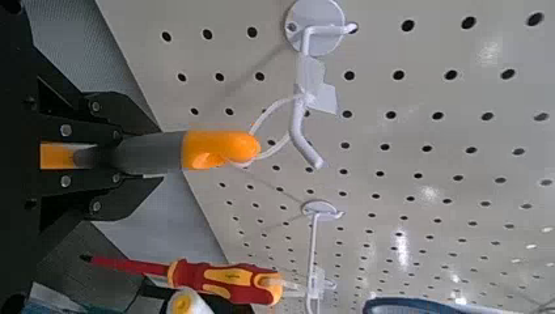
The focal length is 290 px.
> Please tell me the depth of pixel (x=313, y=136) as seen from the camera. Use centimeters. Tell me briefly.
Looks like 21.6 cm.
> Please tell me the depth of pixel (x=308, y=249) as seen from the camera. Use centimeters. Tell me briefly.
Looks like 34.0 cm.
> Please tell me the depth of pixel (x=182, y=232) as seen from the camera. Use centimeters. Tell me briefly.
Looks like 43.4 cm.
> Please tell me the depth of pixel (x=351, y=63) as seen from the camera. Use centimeters. Tell me briefly.
Looks like 17.0 cm.
> Please tell me the depth of pixel (x=85, y=81) as seen from the camera. Use centimeters. Tell me briefly.
Looks like 25.5 cm.
> Please tell me the depth of pixel (x=470, y=115) as seen from the camera. Use centimeters. Tell me briefly.
Looks like 17.9 cm.
